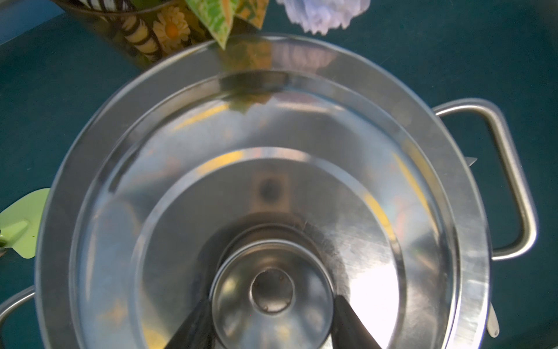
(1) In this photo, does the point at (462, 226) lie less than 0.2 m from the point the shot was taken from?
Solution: Yes
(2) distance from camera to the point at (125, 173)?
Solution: Roughly 0.110 m
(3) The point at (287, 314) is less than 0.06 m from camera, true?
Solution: No
